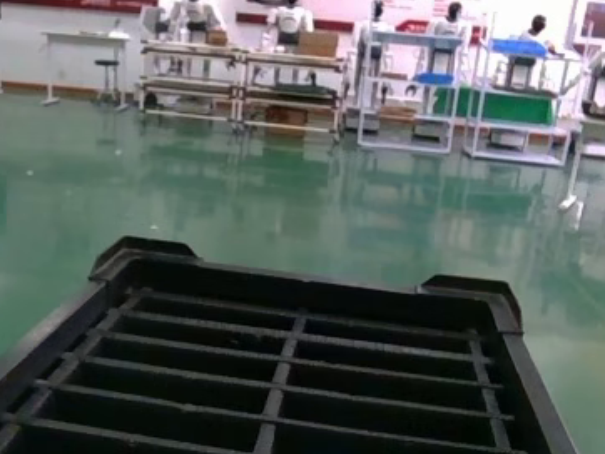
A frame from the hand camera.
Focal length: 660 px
Question: how far away is the surface at column 478, row 237 from the camera in this shot
[A] 2.2 m
[B] 3.7 m
Answer: [B]

Question: how far away is the surface at column 196, row 184 from the camera in this shot
[A] 4.2 m
[B] 2.5 m
Answer: [A]

Question: how far away is the surface at column 59, row 189 from the camera in this shot
[A] 3.8 m
[B] 1.8 m
[C] 0.8 m
Answer: [A]

Question: how far away is the surface at column 286, row 226 from the camera in this shot
[A] 6.5 m
[B] 2.0 m
[C] 3.6 m
Answer: [C]

